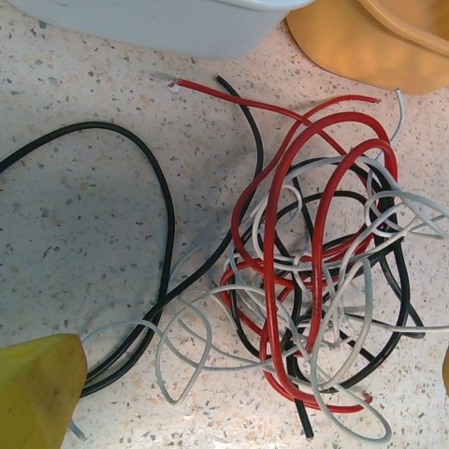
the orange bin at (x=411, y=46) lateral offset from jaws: 0.078 m right
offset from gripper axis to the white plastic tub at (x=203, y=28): 0.027 m left, 0.077 m up
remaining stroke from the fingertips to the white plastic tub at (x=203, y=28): 0.112 m
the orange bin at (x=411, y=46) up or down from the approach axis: up
